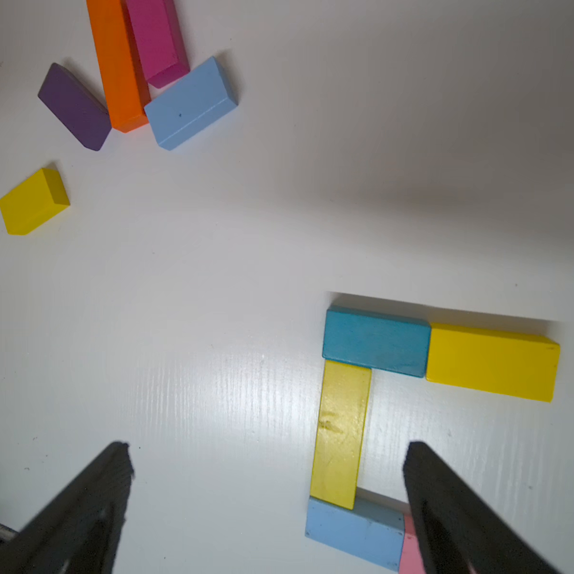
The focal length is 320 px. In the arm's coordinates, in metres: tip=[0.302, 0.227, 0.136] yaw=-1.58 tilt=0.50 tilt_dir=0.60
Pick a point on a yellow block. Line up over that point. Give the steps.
Yellow block: pixel (346, 379)
Spot straight below the gripper: (319, 353)
Offset right in the image ≈ 0.018 m
Offset up in the image ≈ -0.011 m
Image right, in the arm's axes = (cos(yaw), sin(yaw)) = (cos(-1.58), sin(-1.58)) = (-0.009, -1.000)
Image up, in the arm's axes = (-sin(yaw), cos(yaw)) = (1.000, -0.009)
Move = offset right · image right + offset up · image up = 0.018 · (-0.009, -1.000) + (-0.011) · (1.000, -0.009) = (-0.011, -0.018) m
Target = tip + move = (0.302, 0.227) + (-0.011, -0.018) = (0.291, 0.209) m
Length of the move = √((-0.011)² + (-0.018)²) = 0.021 m
Already lined up (within 0.02 m)? 0.021 ≥ 0.02, so no
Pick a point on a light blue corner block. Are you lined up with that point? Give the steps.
Light blue corner block: pixel (365, 531)
Spot straight below the gripper: (319, 353)
Offset right in the image ≈ 0.032 m
Offset up in the image ≈ -0.103 m
Image right, in the arm's axes = (cos(yaw), sin(yaw)) = (cos(-1.58), sin(-1.58)) = (-0.009, -1.000)
Image up, in the arm's axes = (-sin(yaw), cos(yaw)) = (1.000, -0.009)
Move = offset right · image right + offset up · image up = 0.032 · (-0.009, -1.000) + (-0.103) · (1.000, -0.009) = (-0.103, -0.031) m
Target = tip + move = (0.302, 0.227) + (-0.103, -0.031) = (0.199, 0.196) m
Length of the move = √((-0.103)² + (-0.031)²) = 0.108 m
Lined up (within 0.02 m)? 0.108 ≥ 0.02, so no
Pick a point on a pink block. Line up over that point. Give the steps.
Pink block: pixel (155, 22)
Spot straight below the gripper: (319, 353)
Offset right in the image ≈ -0.114 m
Offset up in the image ≈ 0.211 m
Image right, in the arm's axes = (cos(yaw), sin(yaw)) = (cos(-1.58), sin(-1.58)) = (-0.009, -1.000)
Image up, in the arm's axes = (-sin(yaw), cos(yaw)) = (1.000, -0.009)
Move = offset right · image right + offset up · image up = -0.114 · (-0.009, -1.000) + 0.211 · (1.000, -0.009) = (0.212, 0.112) m
Target = tip + move = (0.302, 0.227) + (0.212, 0.112) = (0.514, 0.339) m
Length of the move = √(0.212² + 0.112²) = 0.240 m
Already lined up (within 0.02 m)? 0.240 ≥ 0.02, so no
